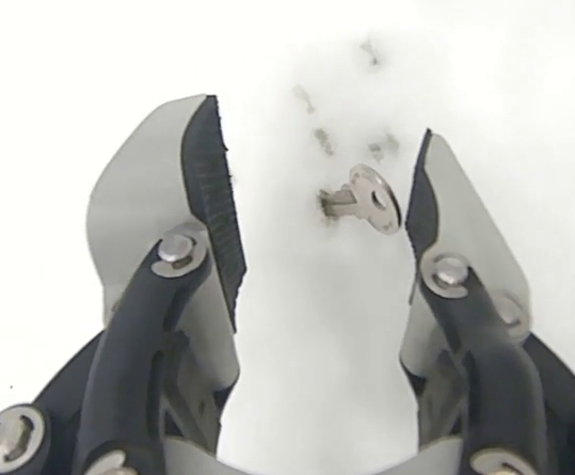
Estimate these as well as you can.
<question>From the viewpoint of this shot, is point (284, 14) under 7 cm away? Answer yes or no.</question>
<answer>no</answer>
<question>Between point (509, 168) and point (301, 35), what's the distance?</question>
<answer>approx. 7.5 cm</answer>
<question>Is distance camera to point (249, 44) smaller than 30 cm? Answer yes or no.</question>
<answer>yes</answer>
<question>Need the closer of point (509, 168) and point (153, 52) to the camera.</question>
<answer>point (509, 168)</answer>
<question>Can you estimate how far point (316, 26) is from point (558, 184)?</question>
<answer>approx. 8.6 cm</answer>
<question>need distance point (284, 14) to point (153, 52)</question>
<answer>approx. 4.7 cm</answer>
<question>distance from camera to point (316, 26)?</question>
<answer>approx. 15.1 cm</answer>
